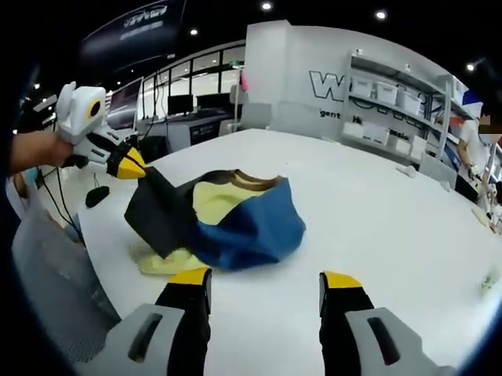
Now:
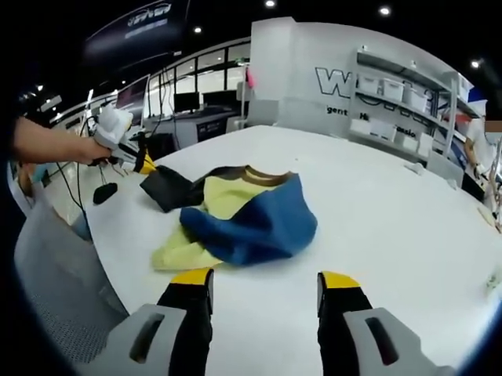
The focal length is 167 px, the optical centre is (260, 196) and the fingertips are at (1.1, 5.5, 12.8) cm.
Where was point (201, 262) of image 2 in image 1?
[188, 266]
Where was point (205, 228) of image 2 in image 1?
[193, 233]
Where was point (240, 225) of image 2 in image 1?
[227, 231]
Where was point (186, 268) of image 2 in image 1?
[174, 272]
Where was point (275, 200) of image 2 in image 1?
[262, 206]
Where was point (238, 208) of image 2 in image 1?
[225, 213]
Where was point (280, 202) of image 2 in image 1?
[267, 207]
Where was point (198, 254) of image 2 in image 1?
[186, 259]
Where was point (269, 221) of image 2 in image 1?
[255, 226]
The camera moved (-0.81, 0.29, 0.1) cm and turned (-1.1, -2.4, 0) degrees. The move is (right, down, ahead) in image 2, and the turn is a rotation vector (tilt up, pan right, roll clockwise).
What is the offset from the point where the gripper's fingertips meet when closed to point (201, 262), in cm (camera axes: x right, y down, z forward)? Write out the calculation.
Same point in image 1: (188, 266)
Lens distortion: too large to triangulate
Estimated depth: about 19.1 cm
Right of the camera: about -7.5 cm
Down from the camera: about 8.4 cm
From the fingertips = (right, down, depth) - fingertips = (-7.5, 8.4, 19.1) - (1.1, 5.5, 12.8) = (-8.6, 2.9, 6.3) cm
Between the fingers? no
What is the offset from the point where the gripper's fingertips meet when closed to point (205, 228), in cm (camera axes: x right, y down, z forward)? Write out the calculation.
Same point in image 1: (193, 233)
Lens distortion: small
Corrected for the turn = (193, 233) rotated by (1.1, 2.4, 0) degrees = (201, 229)
Disparity in x = 201 - 205 = -4 px, too small to triangulate
Estimated depth: about 20.7 cm
Right of the camera: about -7.1 cm
Down from the camera: about 4.2 cm
From the fingertips = (right, down, depth) - fingertips = (-7.1, 4.2, 20.7) - (1.1, 5.5, 12.8) = (-8.2, -1.3, 7.9) cm
Between the fingers? no
